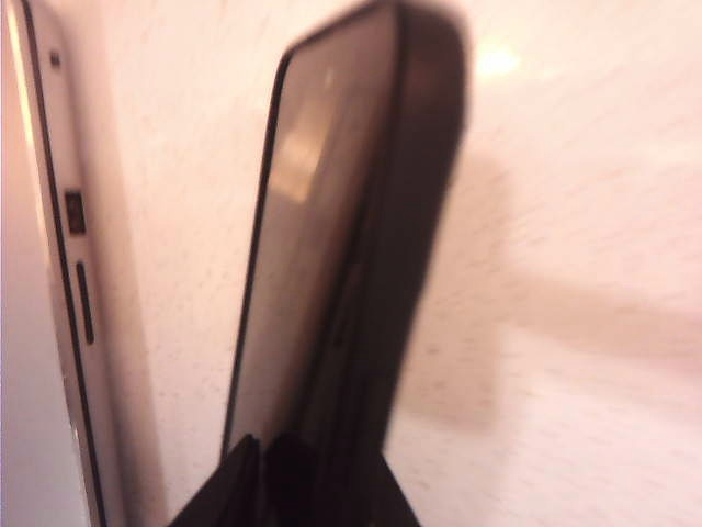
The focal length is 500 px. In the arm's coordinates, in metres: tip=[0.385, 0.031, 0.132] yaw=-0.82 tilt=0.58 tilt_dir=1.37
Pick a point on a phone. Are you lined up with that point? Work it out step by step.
Phone: at (40, 57)
Going straight down, the gripper lands at: (379, 389)
Gap right in the picture ≈ -0.099 m
Gap up in the picture ≈ 0.090 m
Picture right, in the arm's axes = (cos(yaw), sin(yaw)) = (cos(-0.82), sin(-0.82)) = (0.682, -0.731)
Picture up, in the arm's axes = (-sin(yaw), cos(yaw)) = (0.731, 0.682)
Move = gap right · picture right + gap up · picture up = -0.099 · (0.682, -0.731) + 0.090 · (0.731, 0.682) = (-0.002, 0.134) m
New position = tip + move = (0.385, 0.031) + (-0.002, 0.134) = (0.383, 0.165) m
Length of the move = √((-0.002)² + 0.134²) = 0.134 m
Lined up (within 0.02 m)? 0.134 ≥ 0.02, so no
